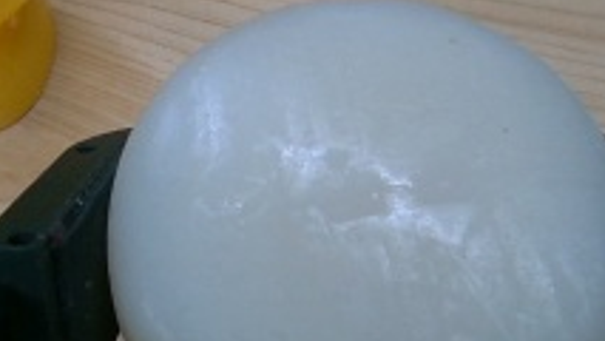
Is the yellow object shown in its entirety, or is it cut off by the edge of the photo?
The yellow object is cut off by the edge of the photo.
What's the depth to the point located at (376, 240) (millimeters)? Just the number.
67
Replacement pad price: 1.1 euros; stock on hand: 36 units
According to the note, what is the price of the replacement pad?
The replacement pad is priced at 1.1 euros.
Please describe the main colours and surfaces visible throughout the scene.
A pale, rounded object with bright, streaky highlights dominates the scene. Light brown wood grain is visible behind it, while dark and yellow items add contrast on the left.
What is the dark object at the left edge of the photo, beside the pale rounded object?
Part of the gripper
